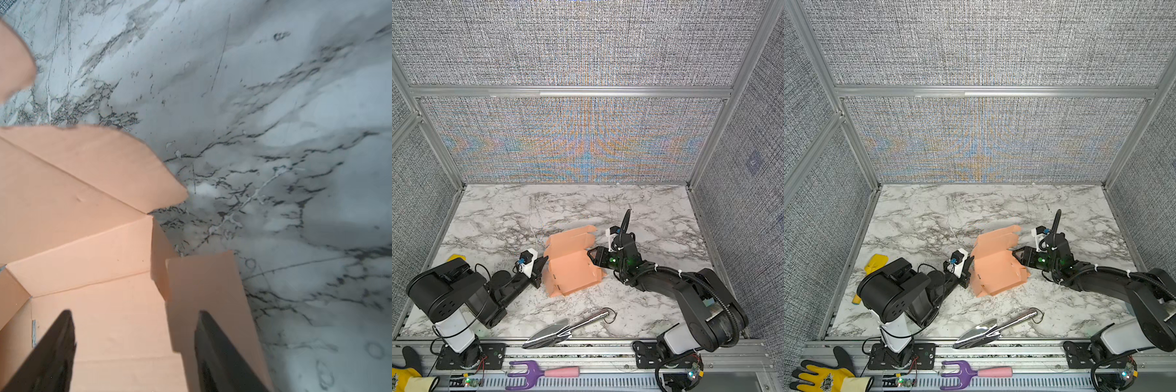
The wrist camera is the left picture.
Distance, point (37,182) to the box floor at (118,335) (mm)?
The actual distance between point (37,182) and the box floor at (118,335) is close to 126 millimetres.

Estimate the camera's range to the box floor at (118,335). In mm, please.
The box floor at (118,335) lies at roughly 170 millimetres from the camera.

Find out if point (226,164) is farther than 100 millimetres from the camera
(yes/no)
Yes.

Estimate the distance between the camera and point (373,196). In mm, please.
The distance from the camera to point (373,196) is 133 millimetres.

Compute the norm of the vector from point (226,164) to point (179,34). In mm, please.
The vector from point (226,164) to point (179,34) has a length of 121 millimetres.

How far does the camera sit from point (123,25) (mm)?
Along the camera's viewing axis, point (123,25) is 251 millimetres out.

